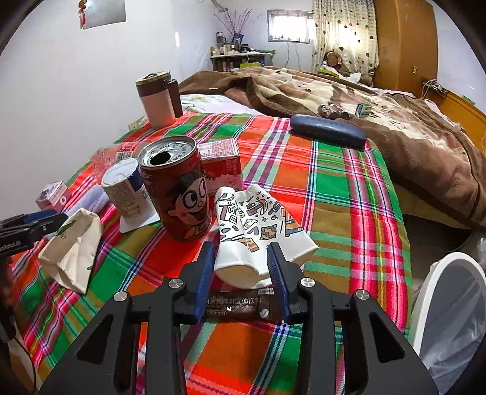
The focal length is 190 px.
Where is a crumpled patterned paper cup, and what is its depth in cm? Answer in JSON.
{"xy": [258, 234], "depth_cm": 15.3}
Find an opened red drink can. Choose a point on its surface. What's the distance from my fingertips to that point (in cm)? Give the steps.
Where the fingertips would meet: at (239, 253), depth ≈ 12.9 cm
Opened red drink can: at (179, 188), depth ≈ 13.1 cm
Forward = object depth − fingertip depth = 13.1 − 12.9 = 0.2 cm
Right of the fingertips ≈ -4.4 cm
Down from the fingertips ≈ -4.6 cm
Straight-line distance = √(forward² + right² + down²) = √(0.2² + (-4.4)² + (-4.6)²) = 6.4 cm
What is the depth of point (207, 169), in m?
0.183
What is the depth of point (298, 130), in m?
0.308
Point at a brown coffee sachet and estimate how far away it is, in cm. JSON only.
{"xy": [243, 305], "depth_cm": 11.9}
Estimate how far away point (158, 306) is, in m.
0.060
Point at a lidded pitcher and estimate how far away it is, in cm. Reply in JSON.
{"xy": [156, 100], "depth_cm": 35.0}
